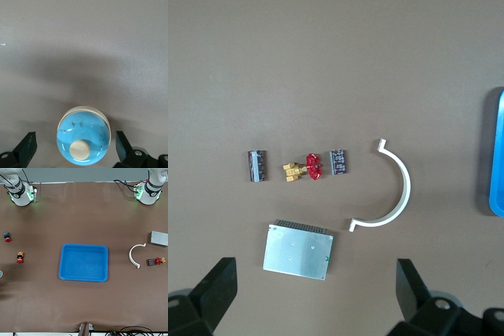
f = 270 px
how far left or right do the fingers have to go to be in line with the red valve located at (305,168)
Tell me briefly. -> Estimate: 45 mm left.
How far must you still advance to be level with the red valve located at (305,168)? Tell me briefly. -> The red valve located at (305,168): 376 mm.
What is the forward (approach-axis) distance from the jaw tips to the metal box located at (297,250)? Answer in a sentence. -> I'd say 369 mm.
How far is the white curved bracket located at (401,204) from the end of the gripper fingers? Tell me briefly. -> 412 mm, roughly.
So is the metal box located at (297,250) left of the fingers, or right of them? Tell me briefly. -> Left!
